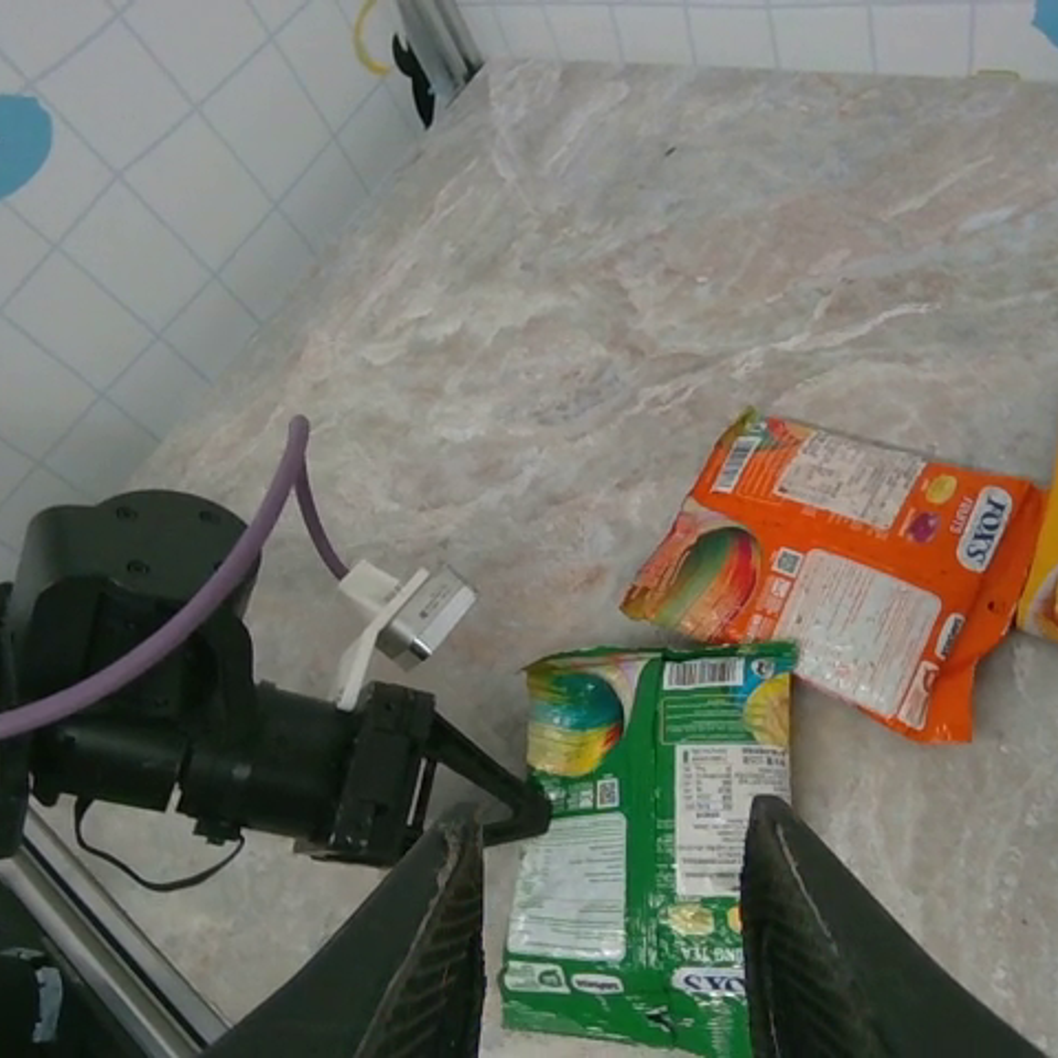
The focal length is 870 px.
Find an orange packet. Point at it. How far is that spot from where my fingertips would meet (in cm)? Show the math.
Where the fingertips would meet: pixel (615, 845), depth ≈ 9.5 cm
Orange packet: pixel (865, 552), depth ≈ 39.2 cm
Forward = object depth - fingertip depth = 39.2 - 9.5 = 29.7 cm
Right of the fingertips ≈ 12.0 cm
Down from the fingertips ≈ -2.5 cm
Total distance = sqrt(forward^2 + right^2 + down^2) = sqrt(29.7^2 + 12.0^2 + (-2.5)^2) = 32.1 cm
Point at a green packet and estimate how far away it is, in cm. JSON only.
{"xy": [655, 743], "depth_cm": 37.6}
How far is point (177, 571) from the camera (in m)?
0.280
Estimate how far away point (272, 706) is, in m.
0.334
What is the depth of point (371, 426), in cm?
59.6
